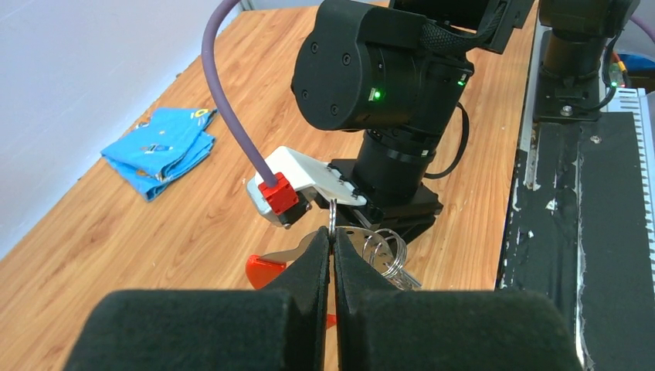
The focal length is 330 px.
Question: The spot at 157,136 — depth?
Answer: 600 mm

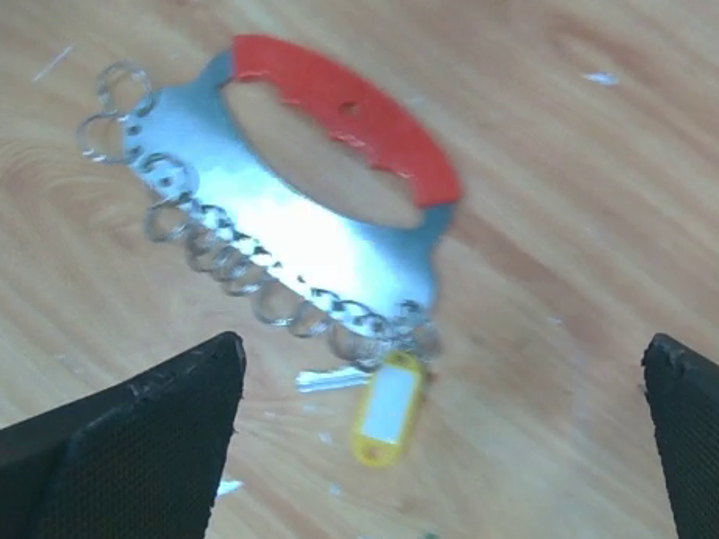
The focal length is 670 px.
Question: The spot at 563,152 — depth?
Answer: 277 mm

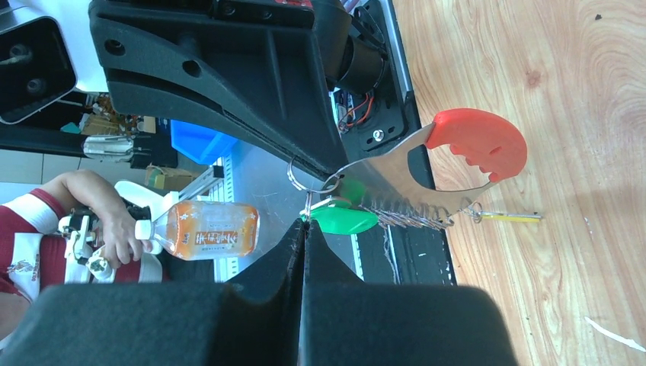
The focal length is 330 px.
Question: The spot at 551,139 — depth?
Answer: 273 mm

